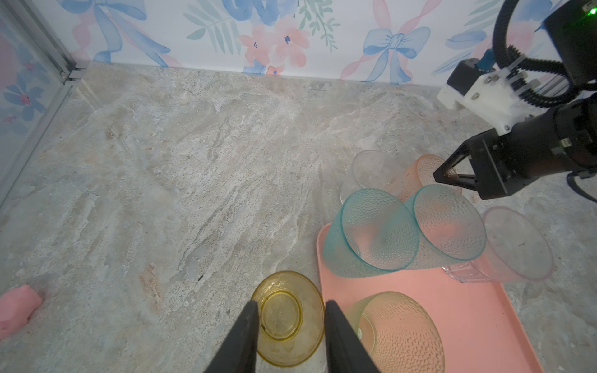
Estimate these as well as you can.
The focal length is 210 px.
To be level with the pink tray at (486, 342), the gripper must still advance 0.099 m.
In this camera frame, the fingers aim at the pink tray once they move down.
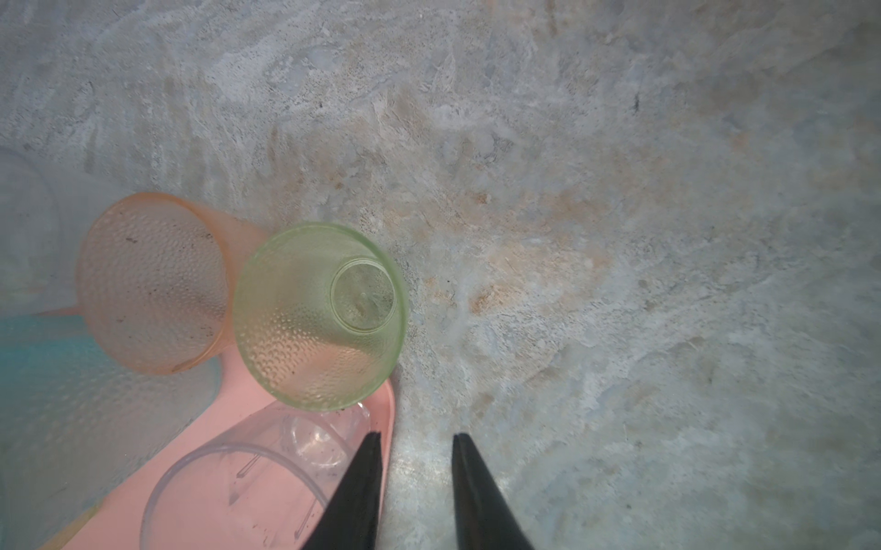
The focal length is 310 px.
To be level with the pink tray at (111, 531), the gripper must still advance 0.064 m.
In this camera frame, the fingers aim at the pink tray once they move down.
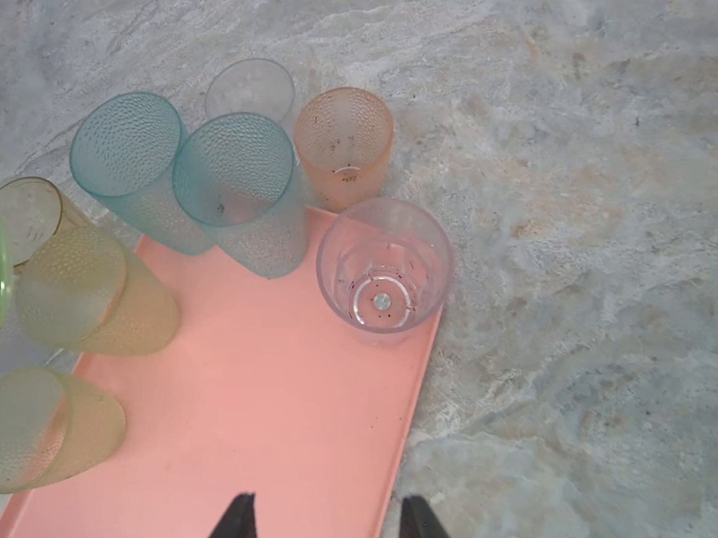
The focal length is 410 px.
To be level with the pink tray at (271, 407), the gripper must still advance 0.187 m.
